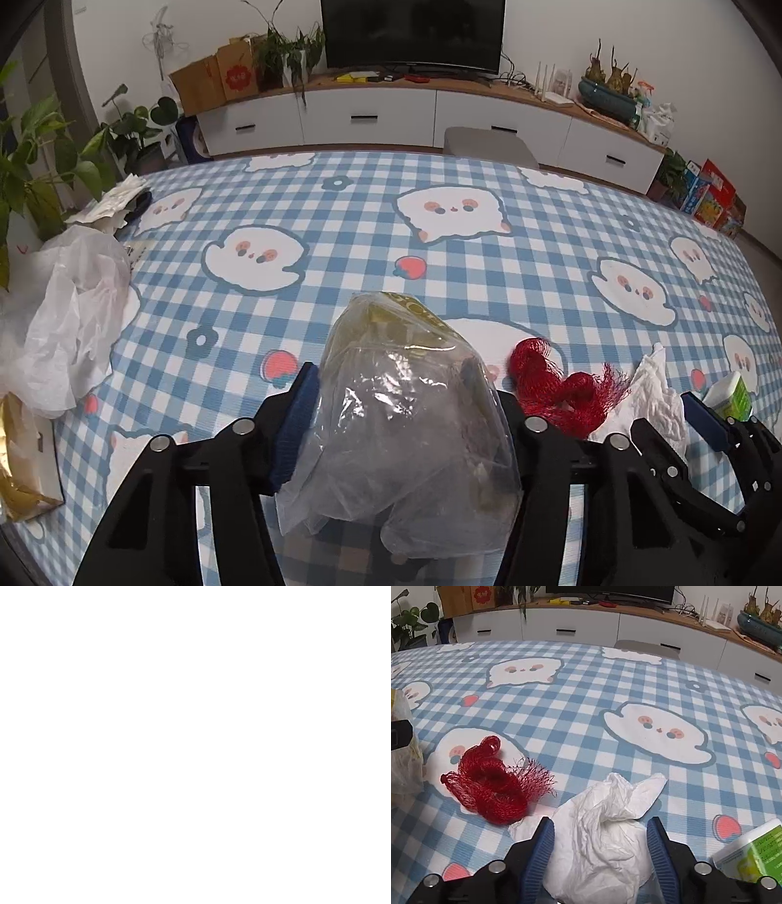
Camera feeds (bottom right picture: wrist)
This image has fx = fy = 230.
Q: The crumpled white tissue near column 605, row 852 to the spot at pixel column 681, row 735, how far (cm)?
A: 14.5 centimeters
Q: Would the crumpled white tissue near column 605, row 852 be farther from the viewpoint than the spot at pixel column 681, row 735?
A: no
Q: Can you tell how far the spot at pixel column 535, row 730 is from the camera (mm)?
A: 206 millimeters
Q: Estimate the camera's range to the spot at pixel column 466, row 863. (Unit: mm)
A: 120 millimeters
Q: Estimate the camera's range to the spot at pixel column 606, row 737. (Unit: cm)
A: 20.1 centimeters
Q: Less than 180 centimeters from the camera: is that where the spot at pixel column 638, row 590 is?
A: yes
